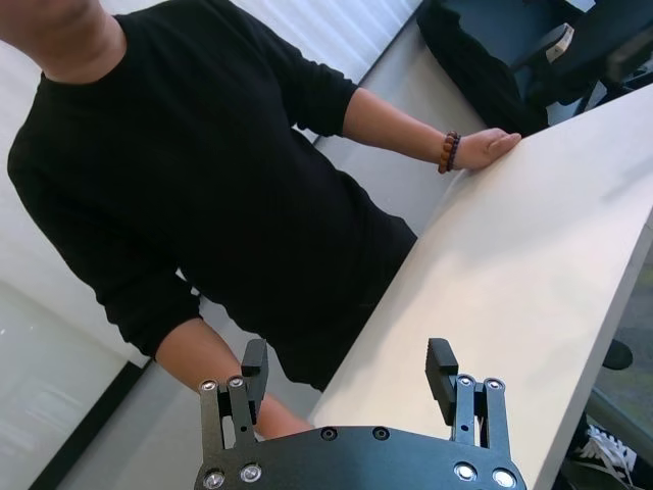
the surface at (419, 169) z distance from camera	165 centimetres
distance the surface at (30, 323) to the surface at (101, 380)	25 centimetres
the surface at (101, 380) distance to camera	115 centimetres
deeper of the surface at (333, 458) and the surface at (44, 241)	The surface at (44, 241)
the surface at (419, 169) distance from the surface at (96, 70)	134 centimetres
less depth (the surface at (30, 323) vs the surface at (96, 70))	The surface at (96, 70)
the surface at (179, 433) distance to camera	121 centimetres
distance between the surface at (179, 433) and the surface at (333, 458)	130 centimetres
